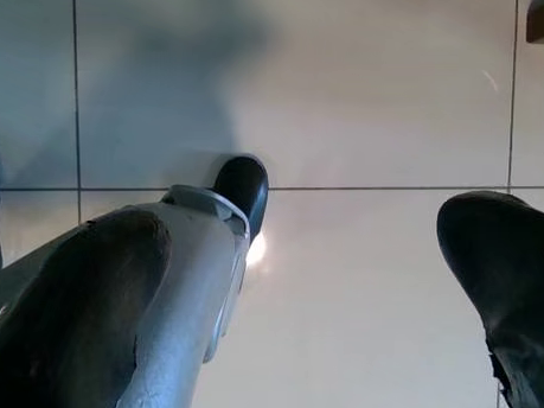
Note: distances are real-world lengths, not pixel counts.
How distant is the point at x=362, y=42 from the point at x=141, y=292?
56.7 cm.

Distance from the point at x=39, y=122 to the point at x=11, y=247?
15.7 cm.

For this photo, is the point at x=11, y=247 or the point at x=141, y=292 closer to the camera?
The point at x=141, y=292.

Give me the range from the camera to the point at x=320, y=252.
64.1 cm.

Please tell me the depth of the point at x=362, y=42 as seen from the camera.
59.6 cm.

